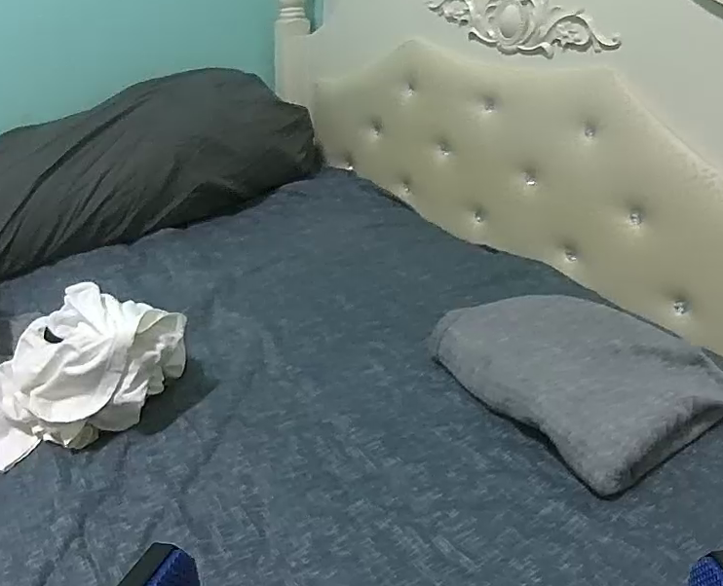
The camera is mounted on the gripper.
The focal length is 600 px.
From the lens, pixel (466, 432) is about 0.616 m away.
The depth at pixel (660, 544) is 0.449 m.
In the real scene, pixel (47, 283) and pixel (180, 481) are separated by 0.552 m, point to point.
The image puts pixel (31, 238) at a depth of 0.950 m.
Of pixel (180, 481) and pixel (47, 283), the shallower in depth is pixel (180, 481).
